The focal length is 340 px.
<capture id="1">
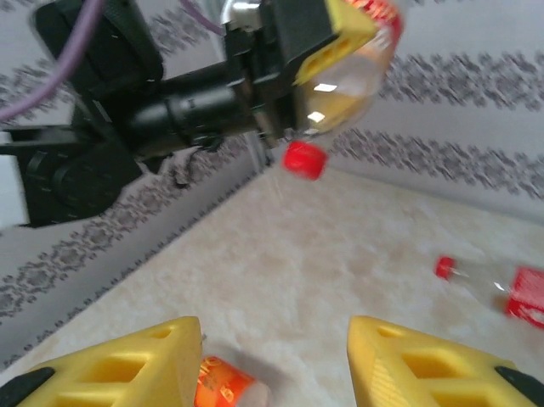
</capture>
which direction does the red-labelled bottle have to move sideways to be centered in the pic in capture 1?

left

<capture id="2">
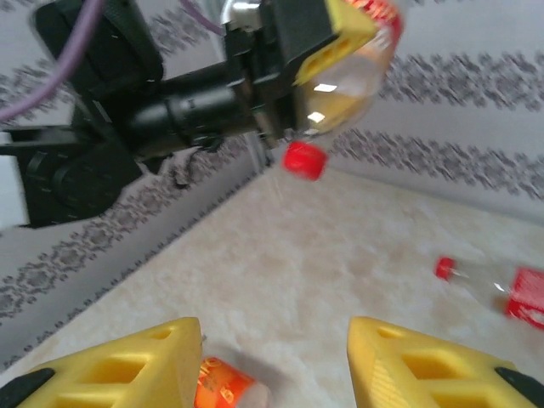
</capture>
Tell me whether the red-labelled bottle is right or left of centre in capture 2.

right

